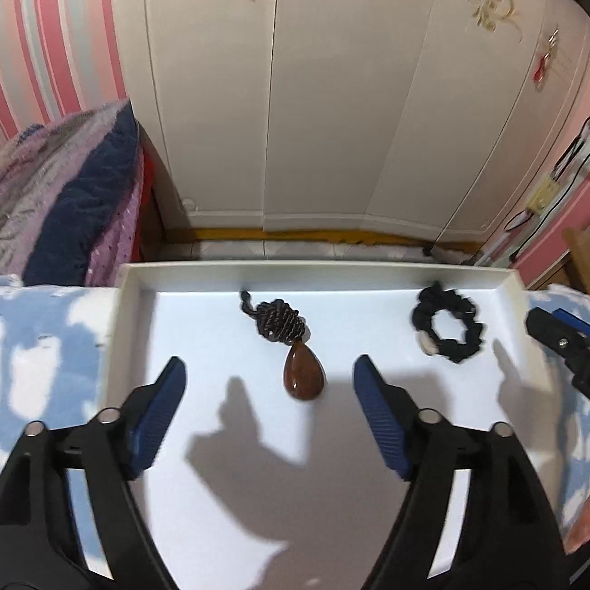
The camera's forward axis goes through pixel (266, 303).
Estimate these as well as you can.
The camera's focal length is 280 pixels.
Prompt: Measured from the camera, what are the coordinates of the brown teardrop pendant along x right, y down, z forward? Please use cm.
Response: [2.1, 4.7, 16.1]

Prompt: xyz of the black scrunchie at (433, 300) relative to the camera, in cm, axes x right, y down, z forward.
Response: [12.3, 0.8, 18.4]

